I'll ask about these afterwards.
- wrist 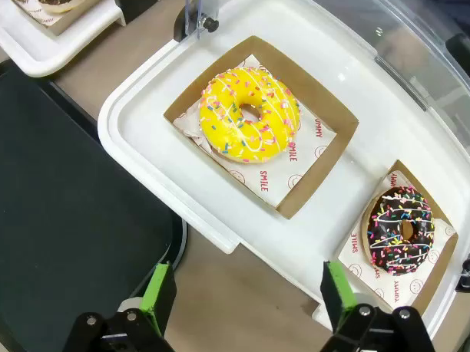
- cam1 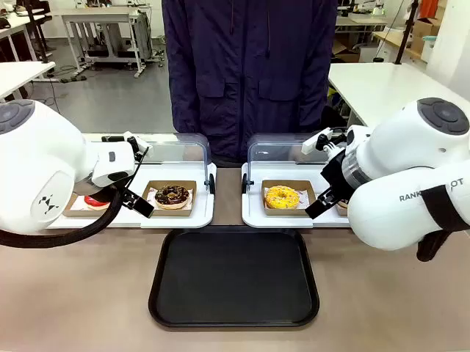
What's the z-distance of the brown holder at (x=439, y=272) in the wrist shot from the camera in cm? 24.9 centimetres.
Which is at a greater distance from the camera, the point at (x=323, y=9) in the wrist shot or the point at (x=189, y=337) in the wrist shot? The point at (x=323, y=9) in the wrist shot.
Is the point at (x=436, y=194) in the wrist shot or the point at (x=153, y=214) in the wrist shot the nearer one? The point at (x=153, y=214) in the wrist shot.
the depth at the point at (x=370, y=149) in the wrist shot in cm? 29.0 centimetres.
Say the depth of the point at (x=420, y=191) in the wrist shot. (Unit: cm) 25.7 centimetres.
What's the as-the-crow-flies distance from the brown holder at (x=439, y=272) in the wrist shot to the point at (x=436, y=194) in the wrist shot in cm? 10.3 centimetres.
